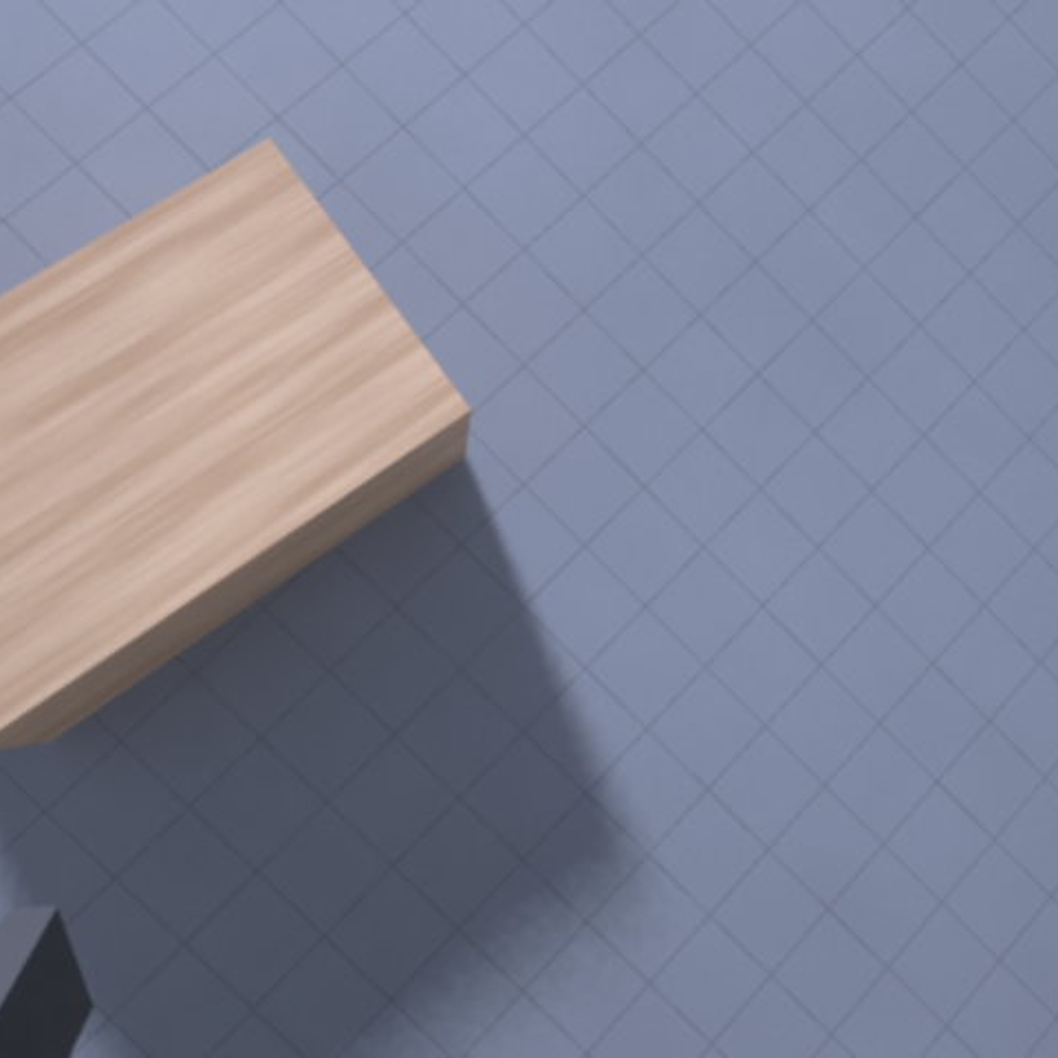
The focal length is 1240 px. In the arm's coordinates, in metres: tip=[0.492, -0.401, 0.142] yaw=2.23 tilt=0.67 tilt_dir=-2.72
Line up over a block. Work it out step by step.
Block: pixel (188, 433)
Going straight down, the gripper lands at: (549, 867)
Error right in the image ≈ -0.045 m
Error up in the image ≈ 0.056 m
Image right, in the arm's axes = (cos(yaw), sin(yaw)) = (cos(2.23), sin(2.23)) = (-0.612, 0.790)
Image up, in the arm's axes = (-sin(yaw), cos(yaw)) = (-0.790, -0.612)
Move = error right · image right + error up · image up = -0.045 · (-0.612, 0.790) + 0.056 · (-0.790, -0.612) = (-0.017, -0.070) m
Goal = tip + move = (0.492, -0.401) + (-0.017, -0.070) = (0.475, -0.471) m
Length of the move = √((-0.017)² + (-0.070)²) = 0.072 m
Lined up to begin with (within 0.02 m)? 0.072 ≥ 0.02, so no
